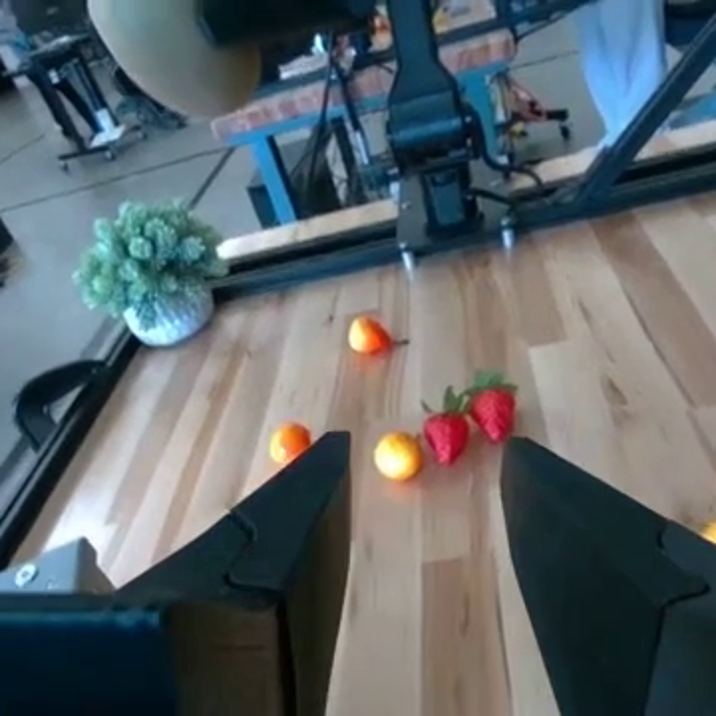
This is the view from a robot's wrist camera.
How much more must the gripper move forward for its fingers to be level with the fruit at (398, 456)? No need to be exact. 29cm
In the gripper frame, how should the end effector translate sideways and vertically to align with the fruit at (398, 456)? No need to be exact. right by 1cm / down by 15cm
